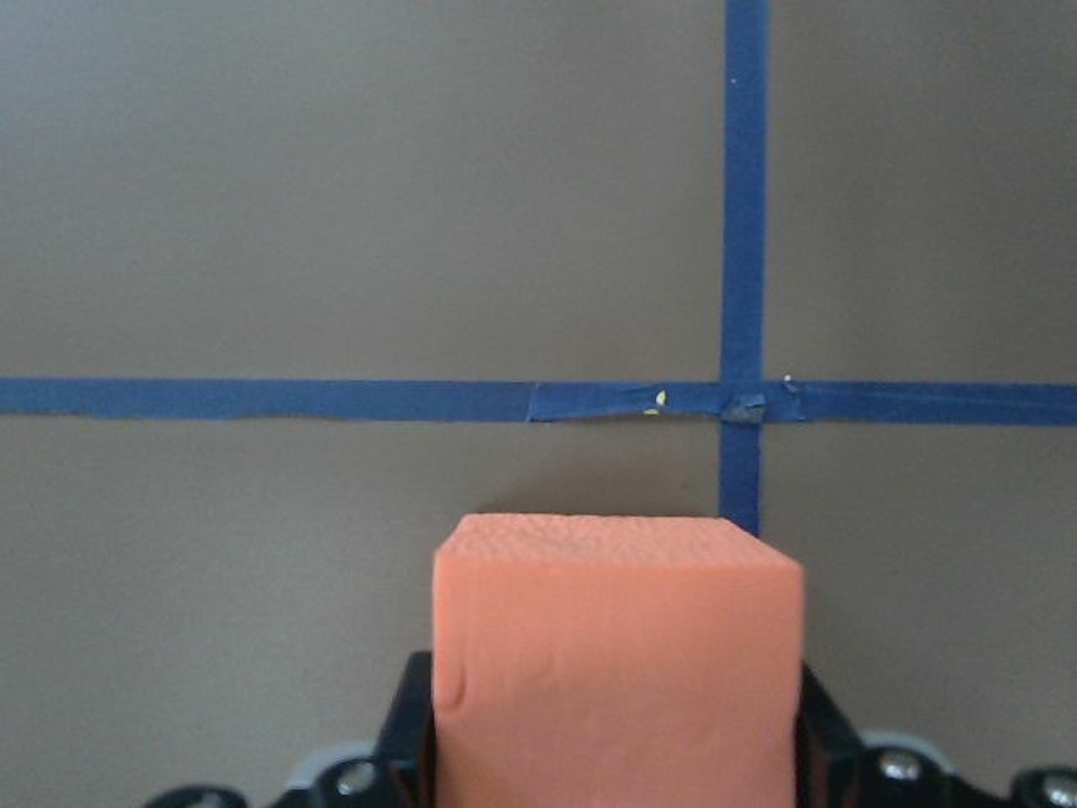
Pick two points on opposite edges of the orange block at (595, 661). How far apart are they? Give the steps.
Physical size ~ 6.0 cm
Edge pixels: (435, 661), (800, 661)
Apparent size = 800 - 435 = 365 px
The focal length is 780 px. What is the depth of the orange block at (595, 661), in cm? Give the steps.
Distance = focal length * physical size / apparent size = 780 * 6.0 / 365 = 12.8 cm
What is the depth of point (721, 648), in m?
0.128
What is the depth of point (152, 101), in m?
0.196
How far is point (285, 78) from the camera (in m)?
0.196
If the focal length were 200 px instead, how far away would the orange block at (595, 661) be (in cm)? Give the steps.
Distance = focal length * physical size / apparent size = 200 * 6.0 / 365 = 3.3 cm
